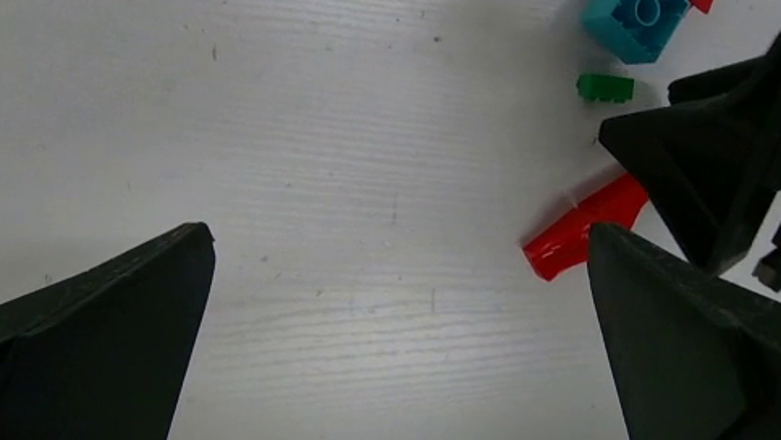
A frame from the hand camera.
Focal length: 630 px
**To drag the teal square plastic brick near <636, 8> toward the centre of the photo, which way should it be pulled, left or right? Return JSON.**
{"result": "left"}

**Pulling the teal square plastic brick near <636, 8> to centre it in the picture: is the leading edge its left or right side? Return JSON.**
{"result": "left"}

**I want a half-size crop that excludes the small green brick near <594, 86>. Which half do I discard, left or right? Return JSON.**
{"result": "right"}

